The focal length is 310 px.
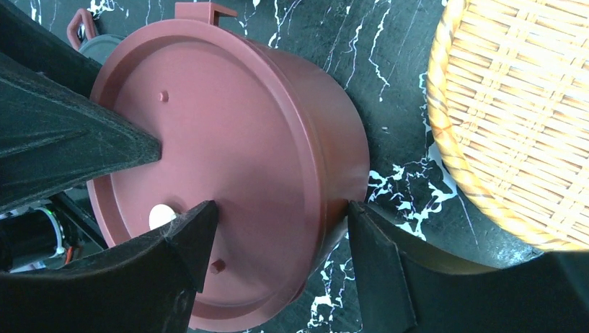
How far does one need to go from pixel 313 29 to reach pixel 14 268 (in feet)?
1.33

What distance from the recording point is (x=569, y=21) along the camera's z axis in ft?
0.46

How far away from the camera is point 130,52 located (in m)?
0.15

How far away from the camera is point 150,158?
159 mm

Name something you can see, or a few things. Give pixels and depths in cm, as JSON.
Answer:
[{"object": "round woven orange-tan plate", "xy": [525, 117], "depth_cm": 15.1}]

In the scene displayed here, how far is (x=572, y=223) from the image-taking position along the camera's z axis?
0.474 feet

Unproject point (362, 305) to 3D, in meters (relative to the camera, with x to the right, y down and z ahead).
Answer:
(0.025, 0.051, 0.114)

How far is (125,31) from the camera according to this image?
0.945 ft

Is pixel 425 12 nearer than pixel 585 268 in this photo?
No

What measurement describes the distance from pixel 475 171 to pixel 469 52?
0.195ft

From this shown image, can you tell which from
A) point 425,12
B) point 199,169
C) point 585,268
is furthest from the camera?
point 425,12

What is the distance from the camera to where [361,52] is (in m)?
0.19

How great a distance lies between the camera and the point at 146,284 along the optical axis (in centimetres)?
7.8

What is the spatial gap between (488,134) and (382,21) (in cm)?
8.8

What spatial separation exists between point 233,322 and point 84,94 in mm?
146

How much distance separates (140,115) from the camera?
163 mm

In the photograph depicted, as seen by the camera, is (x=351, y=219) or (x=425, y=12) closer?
(x=351, y=219)

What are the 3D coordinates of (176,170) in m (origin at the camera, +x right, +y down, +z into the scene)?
(-0.059, 0.002, 0.158)
